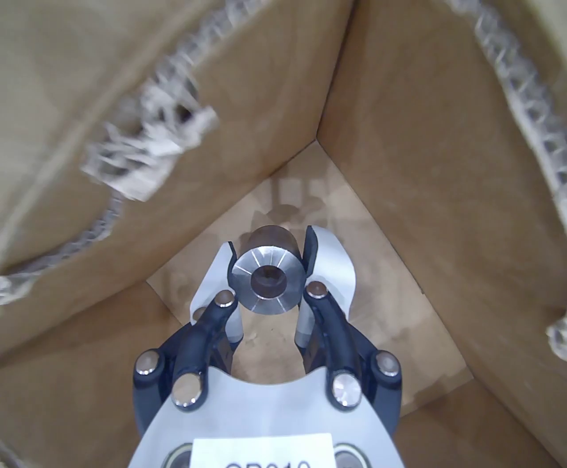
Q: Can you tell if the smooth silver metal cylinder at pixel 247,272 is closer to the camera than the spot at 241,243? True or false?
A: True.
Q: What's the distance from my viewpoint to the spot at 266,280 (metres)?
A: Roughly 0.108 m.
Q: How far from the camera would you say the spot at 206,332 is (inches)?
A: Roughly 2.9 in.
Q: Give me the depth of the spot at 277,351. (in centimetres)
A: Roughly 22.2 cm.
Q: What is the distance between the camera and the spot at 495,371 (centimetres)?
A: Roughly 14.2 cm.
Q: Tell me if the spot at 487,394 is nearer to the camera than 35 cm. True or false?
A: True.
